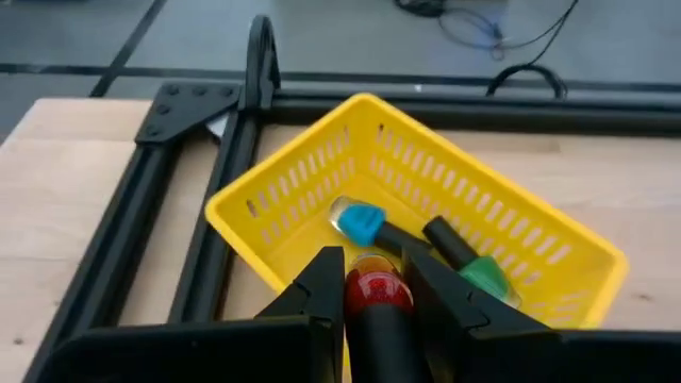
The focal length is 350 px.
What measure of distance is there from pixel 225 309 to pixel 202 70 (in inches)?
67.26

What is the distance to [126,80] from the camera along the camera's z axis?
159.7 cm

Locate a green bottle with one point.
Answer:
(487,277)

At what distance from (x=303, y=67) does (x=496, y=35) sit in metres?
1.056

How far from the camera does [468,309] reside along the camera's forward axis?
65mm

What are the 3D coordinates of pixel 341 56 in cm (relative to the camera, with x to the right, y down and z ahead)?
(-1.1, -68.8, 171.4)

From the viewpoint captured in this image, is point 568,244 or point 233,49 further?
point 233,49

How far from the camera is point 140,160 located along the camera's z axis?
0.222 m

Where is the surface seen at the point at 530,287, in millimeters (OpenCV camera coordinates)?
(100, 50, 183)

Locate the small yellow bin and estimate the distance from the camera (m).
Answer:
(319,176), 0.207 m

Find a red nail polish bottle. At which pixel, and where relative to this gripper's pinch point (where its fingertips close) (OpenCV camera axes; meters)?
[375,287], offset (-0.003, 0.003, -0.028)

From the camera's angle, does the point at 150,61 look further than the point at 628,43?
No

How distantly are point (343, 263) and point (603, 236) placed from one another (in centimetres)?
20.6

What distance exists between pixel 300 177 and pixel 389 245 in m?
0.064

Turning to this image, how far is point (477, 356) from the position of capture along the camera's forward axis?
5.4cm

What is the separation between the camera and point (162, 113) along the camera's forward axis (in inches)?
9.42

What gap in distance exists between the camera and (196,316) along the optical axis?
0.551 feet

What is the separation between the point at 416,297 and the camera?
8.2 centimetres

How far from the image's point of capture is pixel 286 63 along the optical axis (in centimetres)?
167.9

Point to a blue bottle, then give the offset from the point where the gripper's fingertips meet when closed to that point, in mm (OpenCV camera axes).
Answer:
(358,223), offset (-2, -3, 89)

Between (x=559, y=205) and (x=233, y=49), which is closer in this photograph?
(x=559, y=205)
